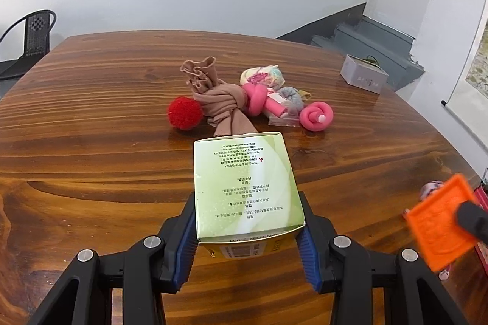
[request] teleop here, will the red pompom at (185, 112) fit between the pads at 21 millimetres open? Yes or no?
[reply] no
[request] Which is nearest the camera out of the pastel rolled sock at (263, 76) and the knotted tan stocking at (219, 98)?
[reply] the knotted tan stocking
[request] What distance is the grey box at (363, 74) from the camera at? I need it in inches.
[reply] 20.2 inches
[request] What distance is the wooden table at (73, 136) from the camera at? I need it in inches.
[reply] 8.8 inches
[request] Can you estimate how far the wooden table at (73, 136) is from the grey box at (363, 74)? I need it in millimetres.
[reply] 595 millimetres
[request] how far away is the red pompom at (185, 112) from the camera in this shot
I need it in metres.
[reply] 0.254 metres
